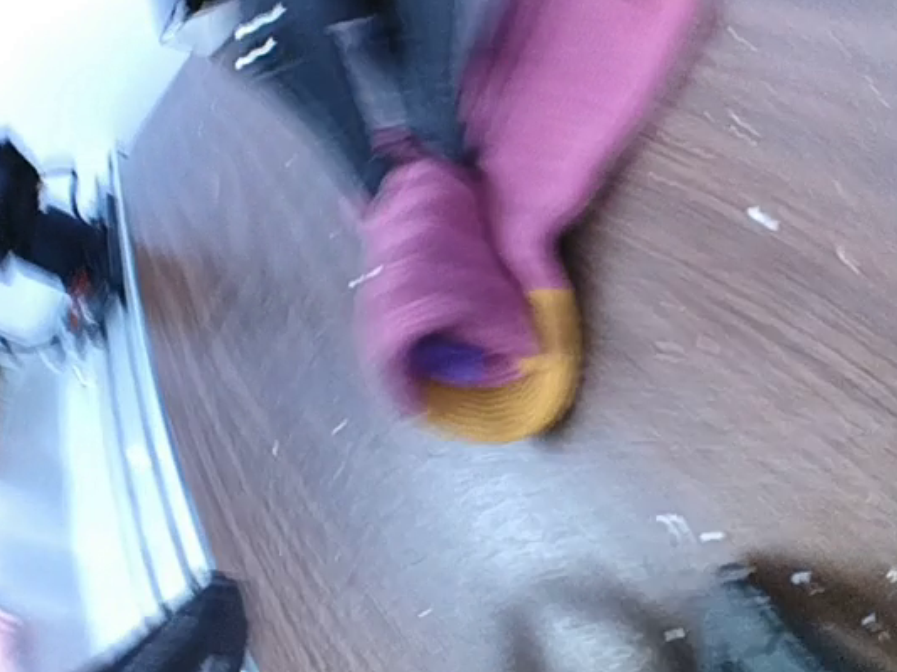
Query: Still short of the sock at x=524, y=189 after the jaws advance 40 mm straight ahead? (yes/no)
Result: Yes
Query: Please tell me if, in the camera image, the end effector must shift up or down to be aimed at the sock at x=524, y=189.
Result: Up
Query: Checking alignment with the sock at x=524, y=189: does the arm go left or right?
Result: Right
